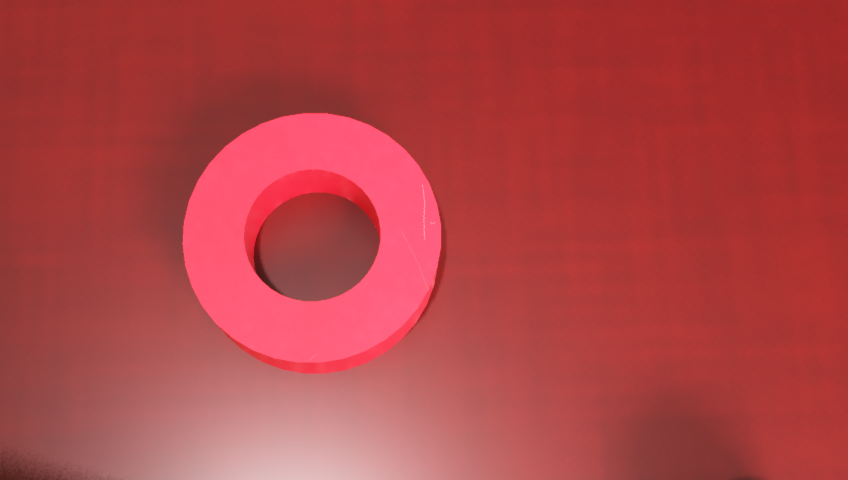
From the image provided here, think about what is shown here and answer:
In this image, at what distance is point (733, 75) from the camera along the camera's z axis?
0.982ft

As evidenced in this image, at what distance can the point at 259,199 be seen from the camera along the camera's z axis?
0.889 ft

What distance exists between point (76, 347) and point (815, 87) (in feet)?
0.658

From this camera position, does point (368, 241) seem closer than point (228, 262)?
No

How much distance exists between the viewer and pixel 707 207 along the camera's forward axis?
290 mm

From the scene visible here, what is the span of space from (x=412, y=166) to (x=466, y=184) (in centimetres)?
2.4

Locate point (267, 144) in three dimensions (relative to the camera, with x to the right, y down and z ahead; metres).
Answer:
(-0.037, -0.023, 0.271)

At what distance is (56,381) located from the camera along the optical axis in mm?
275

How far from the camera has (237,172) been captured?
0.269 metres

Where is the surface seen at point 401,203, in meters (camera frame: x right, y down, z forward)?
(-0.005, -0.009, 0.269)

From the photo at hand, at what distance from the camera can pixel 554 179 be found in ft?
0.955

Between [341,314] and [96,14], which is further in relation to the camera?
[96,14]

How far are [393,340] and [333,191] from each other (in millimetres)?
42

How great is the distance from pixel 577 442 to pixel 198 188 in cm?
10.9

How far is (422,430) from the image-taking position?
27.5 cm

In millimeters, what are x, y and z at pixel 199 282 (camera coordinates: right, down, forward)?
(-52, 10, 263)

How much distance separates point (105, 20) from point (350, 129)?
0.254 feet

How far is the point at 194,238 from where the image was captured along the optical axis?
0.870 ft

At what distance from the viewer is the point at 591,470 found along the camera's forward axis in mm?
273

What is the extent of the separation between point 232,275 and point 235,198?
0.061 feet
